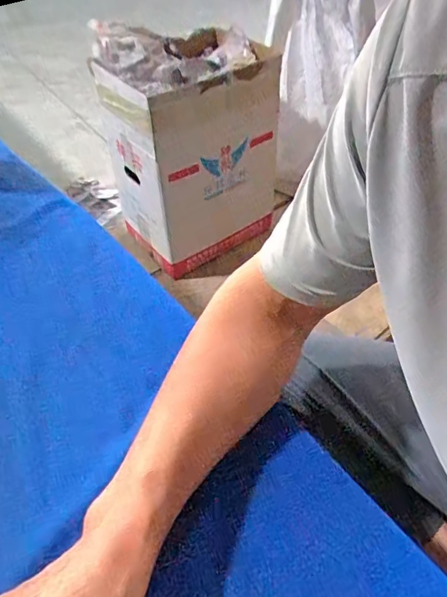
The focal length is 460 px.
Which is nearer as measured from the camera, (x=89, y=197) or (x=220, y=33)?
(x=220, y=33)

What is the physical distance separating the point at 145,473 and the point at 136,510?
2.3cm

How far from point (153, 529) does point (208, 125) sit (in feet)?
2.98

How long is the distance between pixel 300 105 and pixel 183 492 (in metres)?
1.34

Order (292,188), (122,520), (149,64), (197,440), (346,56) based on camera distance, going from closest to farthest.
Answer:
(122,520) < (197,440) < (149,64) < (346,56) < (292,188)

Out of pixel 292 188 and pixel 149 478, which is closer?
pixel 149 478

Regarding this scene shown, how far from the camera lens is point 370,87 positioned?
0.25 m

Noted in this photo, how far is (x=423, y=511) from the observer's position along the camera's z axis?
48.1 centimetres

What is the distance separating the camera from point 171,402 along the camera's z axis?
1.107ft

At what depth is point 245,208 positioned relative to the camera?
1346 millimetres

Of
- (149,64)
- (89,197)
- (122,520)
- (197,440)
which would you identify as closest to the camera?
(122,520)

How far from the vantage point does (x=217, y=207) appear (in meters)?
1.27

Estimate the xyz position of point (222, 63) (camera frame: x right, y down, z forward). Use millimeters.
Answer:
(-2, -610, 1181)

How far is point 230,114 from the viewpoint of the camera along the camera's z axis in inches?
40.73

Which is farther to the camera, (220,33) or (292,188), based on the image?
(292,188)

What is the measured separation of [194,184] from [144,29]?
365 mm

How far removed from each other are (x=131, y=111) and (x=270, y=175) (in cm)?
45.7

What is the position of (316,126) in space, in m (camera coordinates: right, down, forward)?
(0.296, -0.547, 1.444)

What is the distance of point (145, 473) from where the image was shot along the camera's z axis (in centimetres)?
29.9

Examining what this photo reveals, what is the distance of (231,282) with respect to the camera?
38.9 cm

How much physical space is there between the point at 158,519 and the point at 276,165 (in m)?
1.20

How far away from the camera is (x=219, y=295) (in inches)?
15.29

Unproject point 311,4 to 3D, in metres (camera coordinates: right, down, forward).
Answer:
(0.252, -0.835, 1.292)
